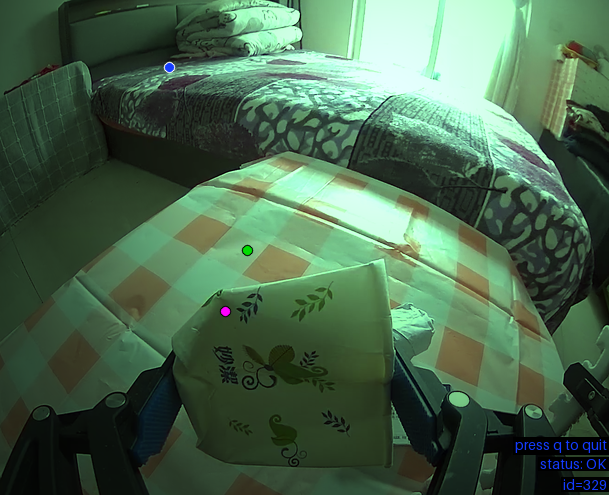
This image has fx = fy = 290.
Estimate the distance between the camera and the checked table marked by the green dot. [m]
approx. 0.332 m
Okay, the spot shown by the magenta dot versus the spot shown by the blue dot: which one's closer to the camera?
the spot shown by the magenta dot
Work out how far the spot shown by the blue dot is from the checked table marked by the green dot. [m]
approx. 1.242 m
